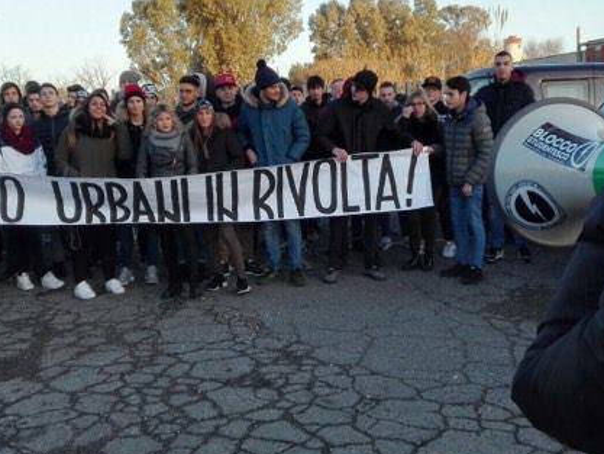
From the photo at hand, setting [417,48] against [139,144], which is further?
[417,48]

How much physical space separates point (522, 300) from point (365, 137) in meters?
2.19

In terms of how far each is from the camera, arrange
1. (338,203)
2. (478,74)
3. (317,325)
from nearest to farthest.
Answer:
(317,325) < (338,203) < (478,74)

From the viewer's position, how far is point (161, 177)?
6398mm

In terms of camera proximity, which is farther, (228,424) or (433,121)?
(433,121)

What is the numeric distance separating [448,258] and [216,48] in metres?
30.7

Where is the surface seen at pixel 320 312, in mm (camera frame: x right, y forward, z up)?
(153, 5594, -688)

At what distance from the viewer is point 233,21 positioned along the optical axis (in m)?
35.5

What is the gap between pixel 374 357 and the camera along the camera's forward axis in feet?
15.0

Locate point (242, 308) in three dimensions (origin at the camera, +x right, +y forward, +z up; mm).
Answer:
(-496, 5821, -677)

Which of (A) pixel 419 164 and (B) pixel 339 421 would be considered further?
(A) pixel 419 164

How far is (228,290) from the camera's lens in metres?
6.40

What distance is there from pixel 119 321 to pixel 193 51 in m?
33.8

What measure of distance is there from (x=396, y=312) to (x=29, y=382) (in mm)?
2710

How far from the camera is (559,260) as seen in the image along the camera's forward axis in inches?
274

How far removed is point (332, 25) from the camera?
57.7 metres

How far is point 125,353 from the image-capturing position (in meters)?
4.88

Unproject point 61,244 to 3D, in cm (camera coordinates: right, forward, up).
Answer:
(-237, 688, -17)

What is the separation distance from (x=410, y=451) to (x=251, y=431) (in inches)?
32.9

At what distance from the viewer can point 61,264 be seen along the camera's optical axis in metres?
7.17

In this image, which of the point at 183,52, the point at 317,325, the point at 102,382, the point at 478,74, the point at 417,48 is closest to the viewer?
the point at 102,382

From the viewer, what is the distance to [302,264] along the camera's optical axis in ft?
22.0

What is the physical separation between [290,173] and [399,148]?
3.77ft
